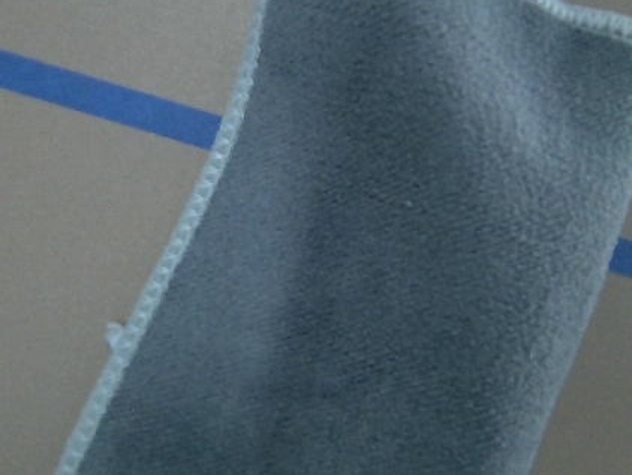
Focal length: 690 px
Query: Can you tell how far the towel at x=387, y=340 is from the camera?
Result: 172 mm.
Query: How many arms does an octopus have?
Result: Eight arms.
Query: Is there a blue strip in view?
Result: Yes, there is.
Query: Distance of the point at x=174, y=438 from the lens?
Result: 173 mm.
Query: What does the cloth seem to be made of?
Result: It seems to be made of a soft, fuzzy fabric, like microfiber.
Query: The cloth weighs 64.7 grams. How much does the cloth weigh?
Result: The cloth weighs 64.7 grams.
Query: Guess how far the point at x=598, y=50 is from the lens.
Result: 184 mm.
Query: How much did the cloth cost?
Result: I can't tell its price from the photo.
